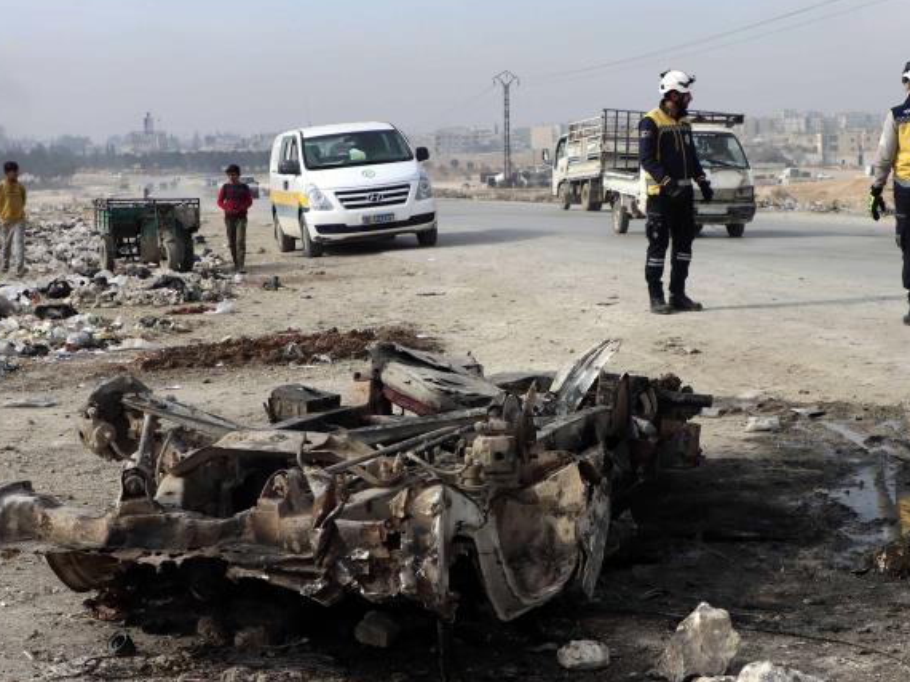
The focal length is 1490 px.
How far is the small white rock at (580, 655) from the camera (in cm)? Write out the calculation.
Edge pixels: (556, 654), (610, 654)
Physical size ≈ 18.2 cm
Size in pixels = 610 - 556 = 54 px
Depth = focal length · physical size / size in pixels = 1490 · 18.2 / 54 = 502.2 cm
